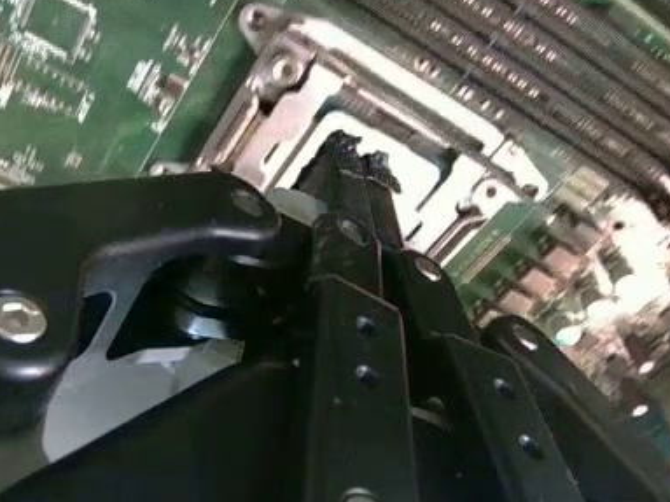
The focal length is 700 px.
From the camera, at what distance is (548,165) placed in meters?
0.204

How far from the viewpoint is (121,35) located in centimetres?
18.2

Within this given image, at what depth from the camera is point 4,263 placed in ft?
0.244

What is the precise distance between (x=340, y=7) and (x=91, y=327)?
4.62 inches

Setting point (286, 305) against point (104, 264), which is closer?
point (104, 264)

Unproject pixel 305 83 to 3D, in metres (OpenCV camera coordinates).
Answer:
(-0.008, -0.044, 0.182)

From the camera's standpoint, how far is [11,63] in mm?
186

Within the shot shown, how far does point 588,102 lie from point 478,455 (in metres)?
0.135

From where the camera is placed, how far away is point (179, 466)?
0.068m

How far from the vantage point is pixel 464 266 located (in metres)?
0.227

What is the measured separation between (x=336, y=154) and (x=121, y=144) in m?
0.079

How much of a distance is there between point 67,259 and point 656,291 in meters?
0.205

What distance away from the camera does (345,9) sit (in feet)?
0.580

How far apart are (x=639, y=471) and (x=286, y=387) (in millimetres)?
50

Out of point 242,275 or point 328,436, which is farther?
point 242,275

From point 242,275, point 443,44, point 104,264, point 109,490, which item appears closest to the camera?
point 109,490

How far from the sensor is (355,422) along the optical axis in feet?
0.246

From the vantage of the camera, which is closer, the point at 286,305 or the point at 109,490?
the point at 109,490

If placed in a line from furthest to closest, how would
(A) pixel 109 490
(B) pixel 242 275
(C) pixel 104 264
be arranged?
(B) pixel 242 275 → (C) pixel 104 264 → (A) pixel 109 490

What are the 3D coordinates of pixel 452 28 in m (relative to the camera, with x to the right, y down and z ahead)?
(0.030, -0.057, 0.178)

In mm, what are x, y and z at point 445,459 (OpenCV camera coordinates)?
(13, 25, 86)

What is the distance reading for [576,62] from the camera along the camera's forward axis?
183mm

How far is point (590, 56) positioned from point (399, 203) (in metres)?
0.064
